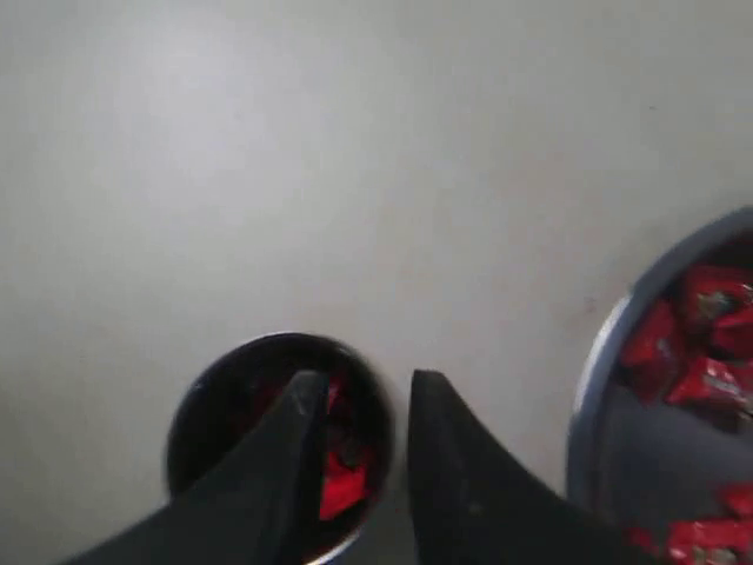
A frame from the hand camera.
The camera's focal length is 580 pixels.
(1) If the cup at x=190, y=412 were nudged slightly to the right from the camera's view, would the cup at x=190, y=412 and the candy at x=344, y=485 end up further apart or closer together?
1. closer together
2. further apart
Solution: 1
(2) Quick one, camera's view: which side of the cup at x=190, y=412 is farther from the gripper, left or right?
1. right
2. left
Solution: 2
